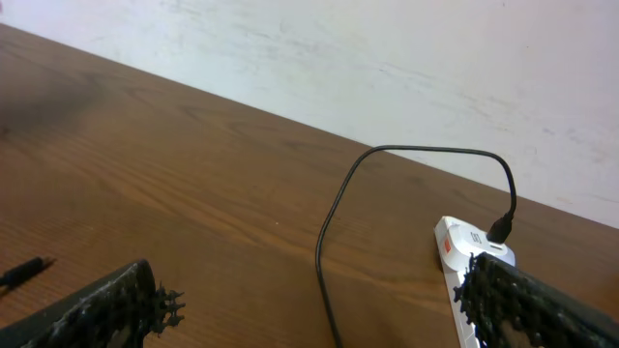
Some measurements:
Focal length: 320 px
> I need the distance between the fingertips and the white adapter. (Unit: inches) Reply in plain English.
Estimated at 11.3in.
